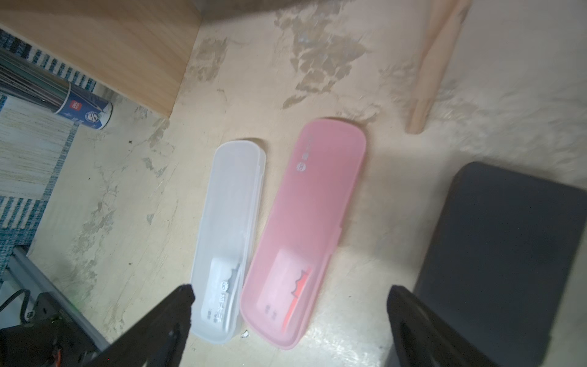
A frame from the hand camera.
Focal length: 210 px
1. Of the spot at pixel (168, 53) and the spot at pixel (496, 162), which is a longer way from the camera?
The spot at pixel (168, 53)
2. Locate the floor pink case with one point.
(311, 228)
